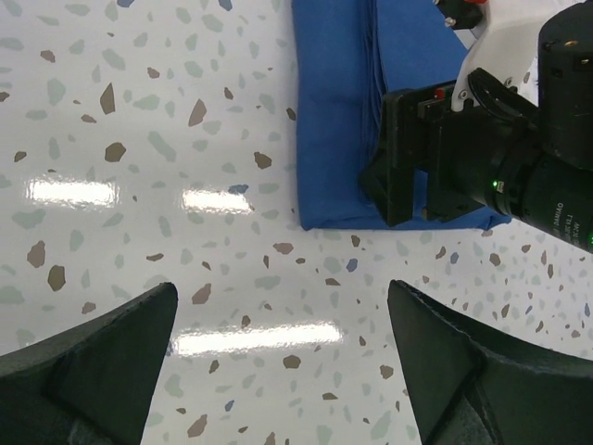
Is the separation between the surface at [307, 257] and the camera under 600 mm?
Yes
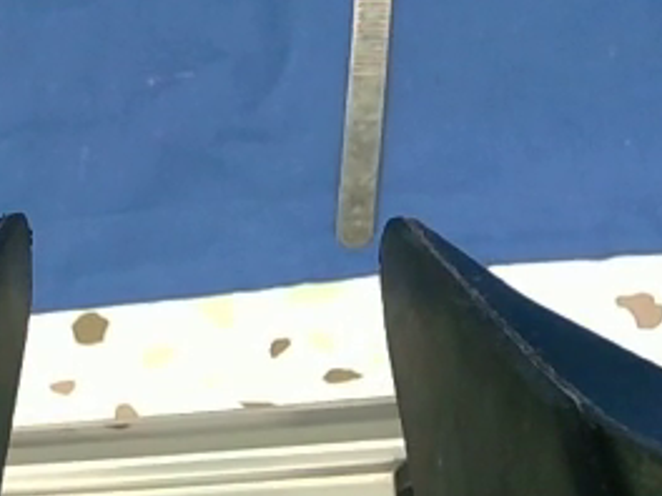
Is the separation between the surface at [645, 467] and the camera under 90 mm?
Yes
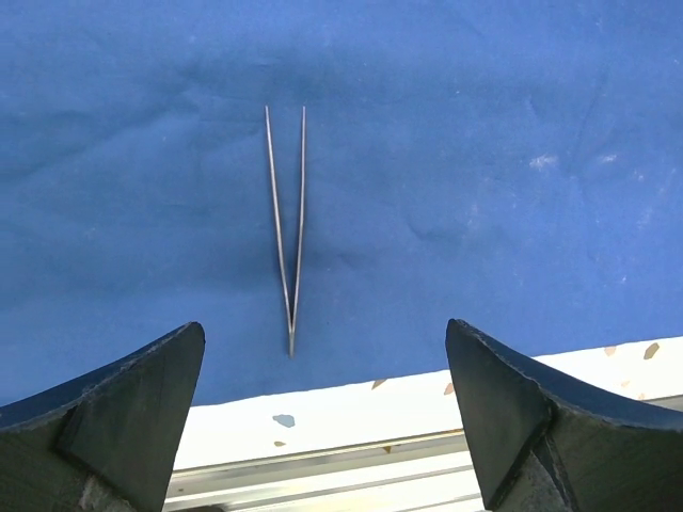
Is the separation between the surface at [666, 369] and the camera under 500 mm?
Yes
